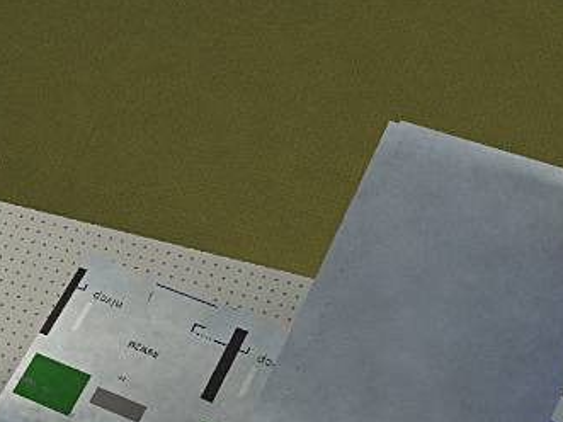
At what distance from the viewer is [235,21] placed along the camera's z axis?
83.79 inches

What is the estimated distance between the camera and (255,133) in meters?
1.967

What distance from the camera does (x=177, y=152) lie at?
1.952m

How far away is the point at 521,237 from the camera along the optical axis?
67.9 centimetres

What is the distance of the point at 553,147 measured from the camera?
1.916 meters

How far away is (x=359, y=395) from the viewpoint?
2.044ft

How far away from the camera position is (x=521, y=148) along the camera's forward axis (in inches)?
75.49

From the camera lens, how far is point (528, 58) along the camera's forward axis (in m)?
2.035
